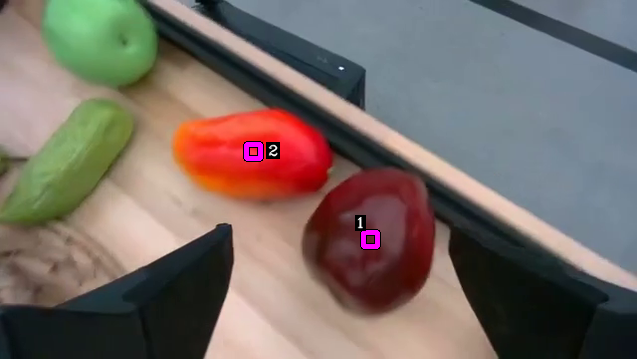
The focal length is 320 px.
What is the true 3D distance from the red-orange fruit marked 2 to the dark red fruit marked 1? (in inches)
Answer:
3.9 inches
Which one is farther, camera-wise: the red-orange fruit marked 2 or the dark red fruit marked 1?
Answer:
The red-orange fruit
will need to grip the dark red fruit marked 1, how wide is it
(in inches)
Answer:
3.1 inches
